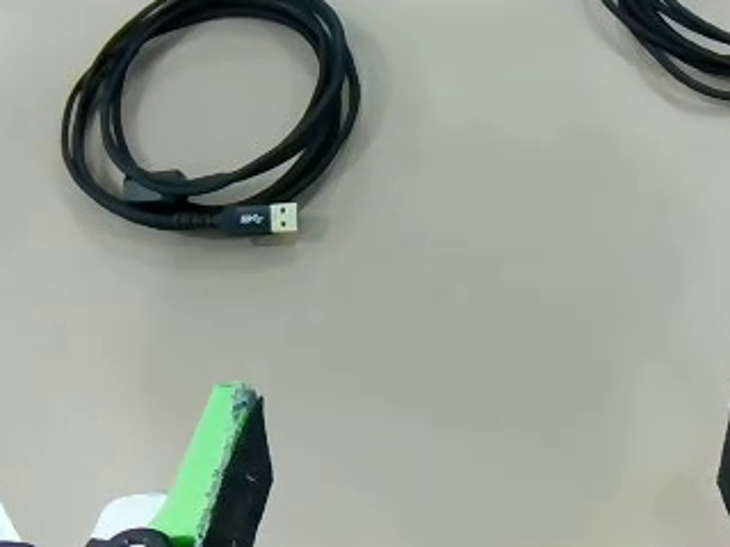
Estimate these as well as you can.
Query: distance from camera to point (x=706, y=194), in millimetres? Roughly is fine. Leave out the unit.
Result: 336
Query: Order point (x=696, y=477) and point (x=156, y=274) by distance to the camera: which is closest?
Result: point (x=696, y=477)
Query: What's the camera's distance to point (x=708, y=479), in millimetres? Roughly is fine. Leave out the unit.
Result: 295
